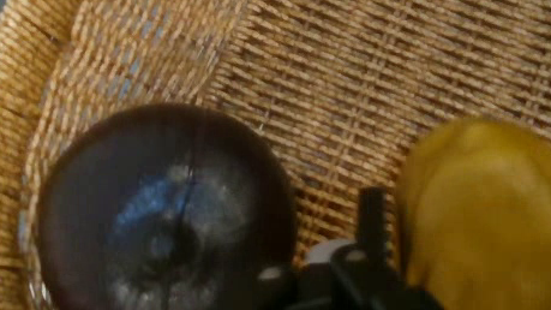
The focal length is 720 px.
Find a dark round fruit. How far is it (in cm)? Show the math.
Pixel: (162, 225)
Edge pixels: (53, 302), (260, 140)
Size in pixels = √((260 − 53)² + (302 − 140)²) = 263 px
Physical size ≈ 7.6 cm
Distance from the camera = focal length × physical size / size in pixels = 720 × 7.6 / 263 = 20.8 cm
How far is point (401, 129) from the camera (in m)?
0.26
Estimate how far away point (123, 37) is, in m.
0.26
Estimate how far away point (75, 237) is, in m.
0.21
